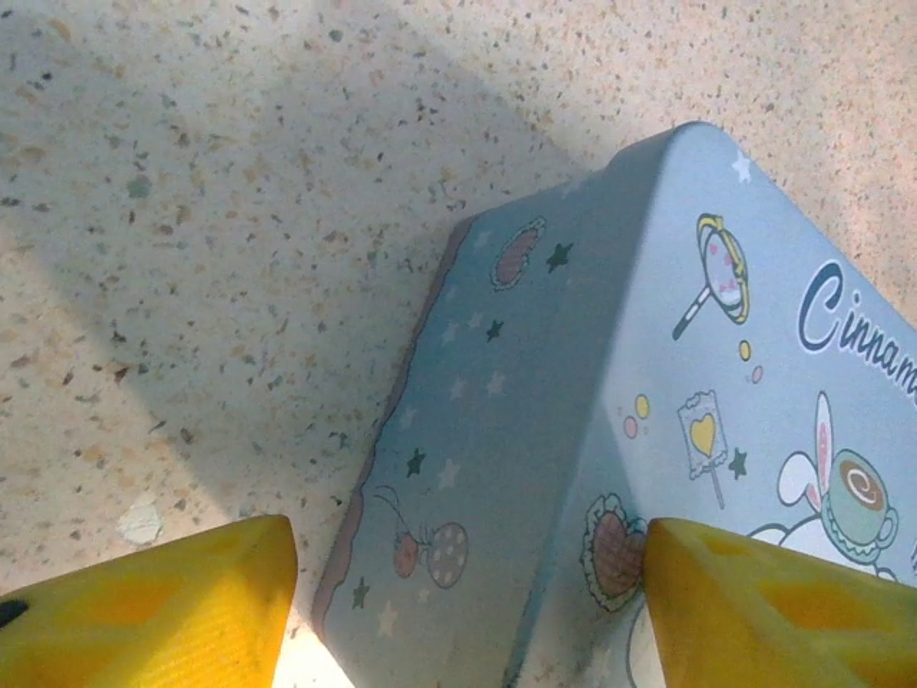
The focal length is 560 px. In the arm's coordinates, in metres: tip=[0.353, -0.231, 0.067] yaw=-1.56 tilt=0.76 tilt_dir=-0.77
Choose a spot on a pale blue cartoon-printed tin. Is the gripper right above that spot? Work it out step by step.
Pale blue cartoon-printed tin: at (648, 344)
Going straight down, the gripper lands at: (466, 548)
Offset right in the picture ≈ 0.023 m
Offset up in the picture ≈ 0.034 m
Picture right, in the arm's axes = (cos(yaw), sin(yaw)) = (cos(-1.56), sin(-1.56)) = (0.011, -1.000)
Picture up, in the arm's axes = (-sin(yaw), cos(yaw)) = (1.000, 0.011)
Move = offset right * picture right + offset up * picture up = 0.023 * (0.011, -1.000) + 0.034 * (1.000, 0.011) = (0.034, -0.023) m
Target = tip + move = (0.353, -0.231) + (0.034, -0.023) = (0.387, -0.254) m
Distance to move = sqrt(0.034^2 + (-0.023)^2) = 0.041 m
Lined up (within 0.02 m)? 0.041 >= 0.02, so no
